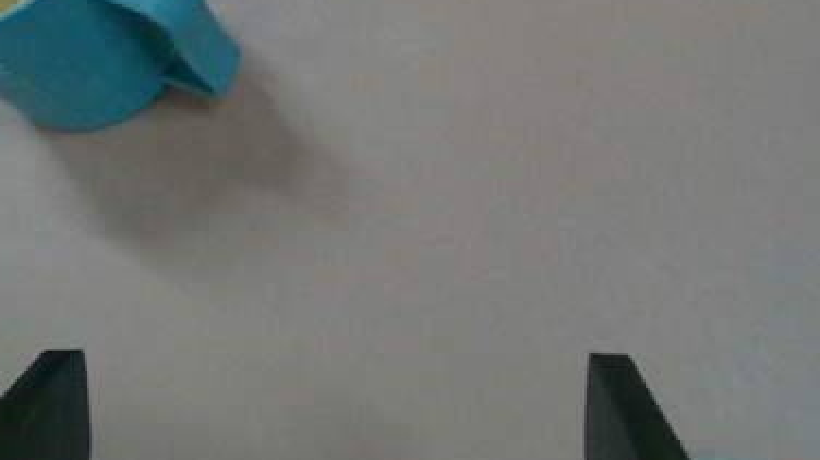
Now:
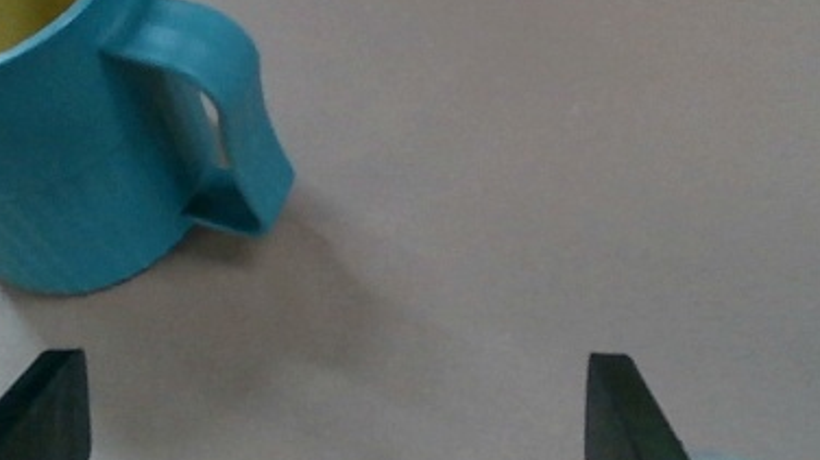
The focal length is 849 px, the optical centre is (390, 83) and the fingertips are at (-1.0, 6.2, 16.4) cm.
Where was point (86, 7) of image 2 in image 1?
out of view
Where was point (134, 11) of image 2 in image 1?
out of view
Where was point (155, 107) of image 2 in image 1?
[129, 17]
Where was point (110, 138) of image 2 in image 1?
[97, 42]
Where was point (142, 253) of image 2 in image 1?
[131, 104]
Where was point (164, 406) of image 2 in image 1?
[151, 212]
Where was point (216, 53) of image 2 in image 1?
out of view
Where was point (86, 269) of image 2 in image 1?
[90, 115]
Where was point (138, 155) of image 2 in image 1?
[119, 48]
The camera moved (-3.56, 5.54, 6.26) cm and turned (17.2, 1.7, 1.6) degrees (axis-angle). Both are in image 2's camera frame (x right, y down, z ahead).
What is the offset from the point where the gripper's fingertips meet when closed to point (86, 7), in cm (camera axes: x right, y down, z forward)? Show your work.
Same point in image 1: out of view, so can't triangulate
Depth ≈ 16.6 cm
Right of the camera = (x - centre x) * depth / focal length = (86 - 390) * 16.6 / 849 = -5.9 cm
Down from the camera = (y - centre y) * depth / focal length = (7 - 83) * 16.6 / 849 = -1.5 cm
From the fingertips = (right, down, depth) - fingertips = (-5.9, -1.5, 16.6) - (-1.0, 6.2, 16.4) = (-4.9, -7.7, 0.2) cm
Between the fingers? no
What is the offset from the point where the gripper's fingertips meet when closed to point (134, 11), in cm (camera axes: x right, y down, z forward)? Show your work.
Same point in image 1: out of view, so can't triangulate
Depth ≈ 17.9 cm
Right of the camera = (x - centre x) * depth / focal length = (134 - 390) * 17.9 / 849 = -5.4 cm
Down from the camera = (y - centre y) * depth / focal length = (11 - 83) * 17.9 / 849 = -1.5 cm
From the fingertips = (right, down, depth) - fingertips = (-5.4, -1.5, 17.9) - (-1.0, 6.2, 16.4) = (-4.4, -7.7, 1.5) cm
Between the fingers? no
